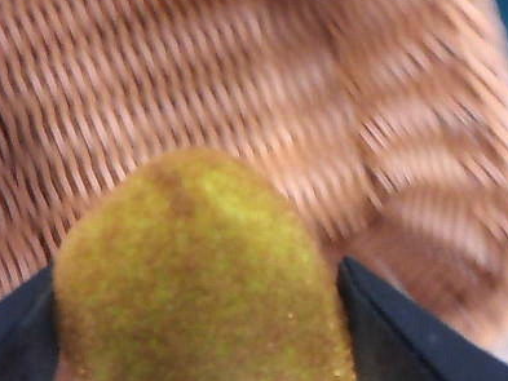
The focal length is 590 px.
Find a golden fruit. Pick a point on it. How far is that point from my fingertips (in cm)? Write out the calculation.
Where the fingertips would meet: at (209, 277), depth ≈ 12.3 cm
Golden fruit: at (202, 304), depth ≈ 10.4 cm
Ahead = object depth − fingertip depth = 10.4 − 12.3 = -1.9 cm
Right of the fingertips ≈ -0.1 cm
Down from the fingertips ≈ 0.0 cm
Straight-line distance = √(ahead² + right² + down²) = √((-1.9)² + (-0.1)² + 0.0²) = 1.9 cm
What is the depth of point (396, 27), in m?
0.186
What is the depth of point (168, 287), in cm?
10.5
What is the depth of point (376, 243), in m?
0.214
